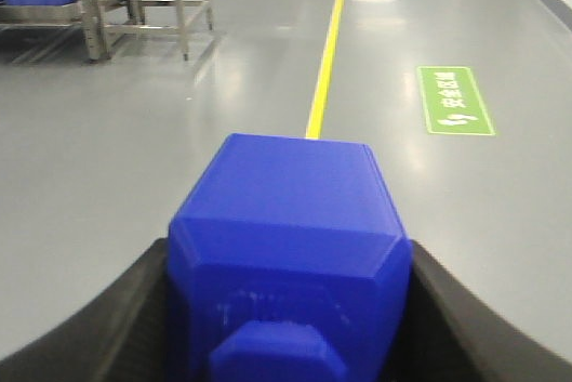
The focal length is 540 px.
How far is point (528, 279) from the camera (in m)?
1.498
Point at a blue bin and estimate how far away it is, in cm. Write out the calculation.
Pixel: (287, 237)
Opposite edges: (169, 277), (408, 279)
Apparent span = √((408 - 169)² + (279 - 277)²) = 239 px
Real span ≈ 4.4 cm
Depth = focal length · real span / apparent span = 540 · 4.4 / 239 = 9.9 cm
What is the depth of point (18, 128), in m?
2.390
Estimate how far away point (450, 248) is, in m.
1.615
